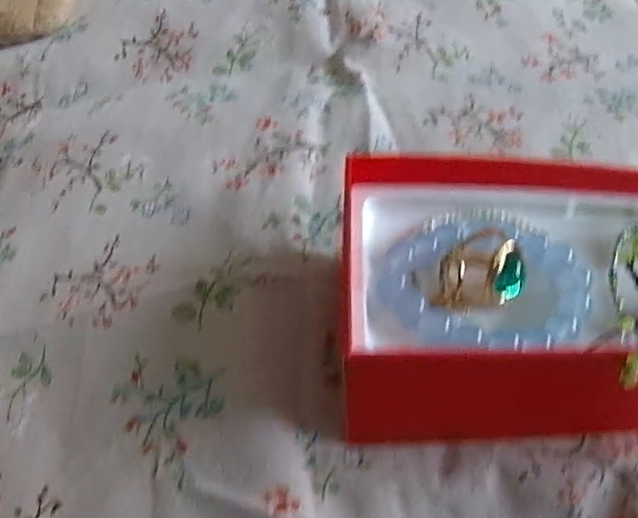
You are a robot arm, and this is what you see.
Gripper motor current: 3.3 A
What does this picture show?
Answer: It shows an open red box with a white inside, holding a gold-coloured ring with a green stone and a loop of pale blue beads, on a floral cloth.
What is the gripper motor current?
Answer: The gripper motor current is 3.3 A.
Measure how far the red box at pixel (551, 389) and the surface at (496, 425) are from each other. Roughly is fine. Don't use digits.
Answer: one inch
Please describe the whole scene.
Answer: A pale cloth printed with small red, green and blue sprigs covers the surface. On the right is an open red box, partly cut off by the edge of the photo, with a gold-coloured ring sitting inside a loop of pale blue beads. Another item is partly visible at the right edge, and something tan shows in the top left corner.
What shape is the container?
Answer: The container is rectangular.
